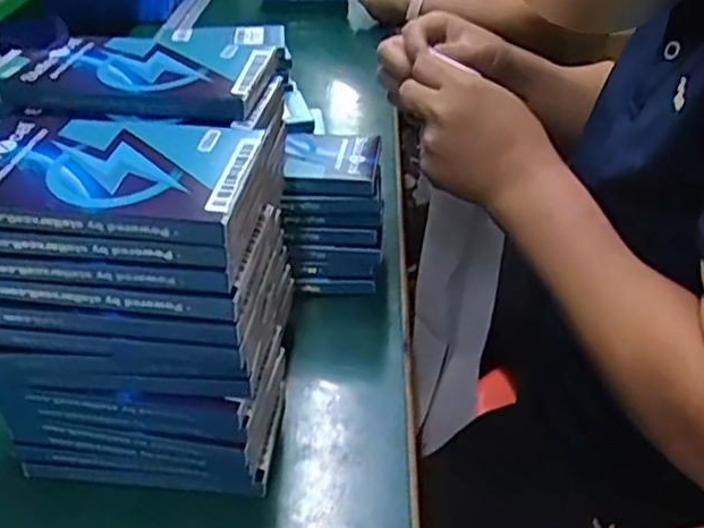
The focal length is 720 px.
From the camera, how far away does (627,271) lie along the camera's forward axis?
0.45m

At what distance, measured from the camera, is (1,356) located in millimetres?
342

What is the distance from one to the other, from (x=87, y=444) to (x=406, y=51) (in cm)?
38.0

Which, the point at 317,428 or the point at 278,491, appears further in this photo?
the point at 317,428

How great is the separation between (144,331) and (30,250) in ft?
0.20

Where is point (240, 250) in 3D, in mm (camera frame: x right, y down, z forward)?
(-49, -6, 318)

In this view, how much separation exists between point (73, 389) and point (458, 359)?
17.45 inches

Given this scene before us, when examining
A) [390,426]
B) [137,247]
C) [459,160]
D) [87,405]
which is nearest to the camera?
[137,247]

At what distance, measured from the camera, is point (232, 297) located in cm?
31.3

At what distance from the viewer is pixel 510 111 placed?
0.48m

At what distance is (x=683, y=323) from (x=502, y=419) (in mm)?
307

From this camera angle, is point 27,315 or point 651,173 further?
point 651,173

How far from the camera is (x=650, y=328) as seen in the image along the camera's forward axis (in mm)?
428

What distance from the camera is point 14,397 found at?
1.178 ft

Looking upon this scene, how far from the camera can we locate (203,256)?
29.9 cm

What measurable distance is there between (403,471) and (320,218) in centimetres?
18.6

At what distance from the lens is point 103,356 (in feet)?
1.11

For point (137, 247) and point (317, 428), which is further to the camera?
point (317, 428)

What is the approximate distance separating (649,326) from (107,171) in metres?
0.31

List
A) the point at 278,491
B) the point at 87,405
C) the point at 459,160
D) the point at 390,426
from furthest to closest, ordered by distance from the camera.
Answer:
the point at 459,160 → the point at 390,426 → the point at 278,491 → the point at 87,405

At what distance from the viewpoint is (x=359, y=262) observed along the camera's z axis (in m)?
0.53

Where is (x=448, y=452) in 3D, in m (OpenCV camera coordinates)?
(0.093, 0.184, 0.709)

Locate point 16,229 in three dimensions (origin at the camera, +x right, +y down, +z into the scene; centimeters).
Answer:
(-14.3, -1.5, 30.4)
